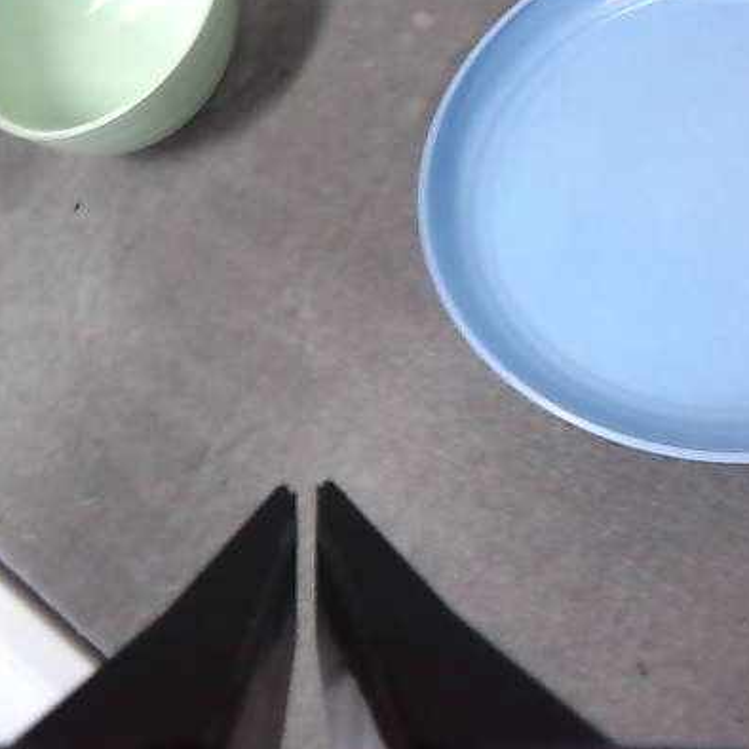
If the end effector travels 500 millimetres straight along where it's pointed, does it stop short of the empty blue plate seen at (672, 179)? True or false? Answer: false
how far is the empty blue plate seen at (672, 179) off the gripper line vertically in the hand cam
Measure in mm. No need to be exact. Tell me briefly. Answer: Just 2 millimetres up.
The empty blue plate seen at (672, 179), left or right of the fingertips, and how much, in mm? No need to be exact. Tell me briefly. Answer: Estimate: 134 millimetres right.
